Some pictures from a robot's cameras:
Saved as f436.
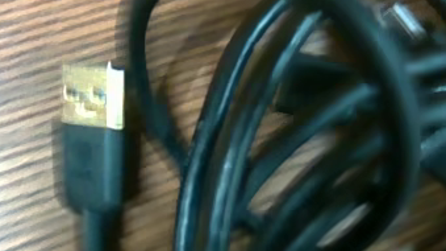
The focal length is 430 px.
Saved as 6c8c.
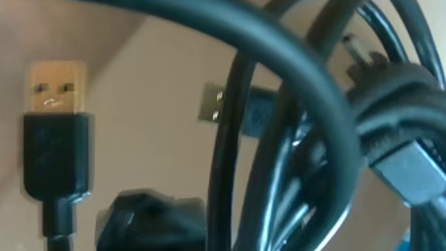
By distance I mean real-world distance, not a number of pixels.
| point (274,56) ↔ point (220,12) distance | 1.2 cm |
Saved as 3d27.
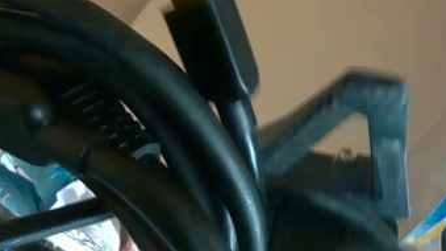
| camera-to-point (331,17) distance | 89.0 cm |
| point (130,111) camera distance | 8.4 cm |
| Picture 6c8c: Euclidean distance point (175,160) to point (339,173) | 87.2 cm |
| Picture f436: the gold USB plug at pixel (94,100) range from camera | 8.9 cm |
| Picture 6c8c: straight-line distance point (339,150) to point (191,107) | 88.2 cm |
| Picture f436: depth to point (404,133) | 8.7 cm |
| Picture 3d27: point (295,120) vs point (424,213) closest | Point (295,120) |
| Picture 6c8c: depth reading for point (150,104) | 95.7 cm |
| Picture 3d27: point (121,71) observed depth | 8.0 cm |
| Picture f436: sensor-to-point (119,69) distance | 8.9 cm |
